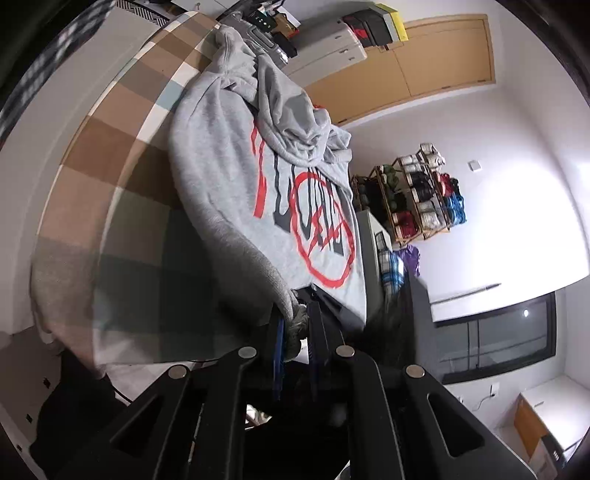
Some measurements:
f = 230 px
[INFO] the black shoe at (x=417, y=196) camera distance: 140.6 centimeters
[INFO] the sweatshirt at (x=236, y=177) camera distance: 28.2 centimeters
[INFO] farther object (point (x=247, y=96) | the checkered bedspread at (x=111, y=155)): point (x=247, y=96)
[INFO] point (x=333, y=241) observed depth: 48.3 centimeters
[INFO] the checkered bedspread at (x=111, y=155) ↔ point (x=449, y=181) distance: 175.6 centimeters
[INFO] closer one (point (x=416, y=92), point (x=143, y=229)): point (x=143, y=229)
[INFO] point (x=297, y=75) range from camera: 127.5 centimeters
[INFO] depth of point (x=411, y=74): 157.9 centimeters
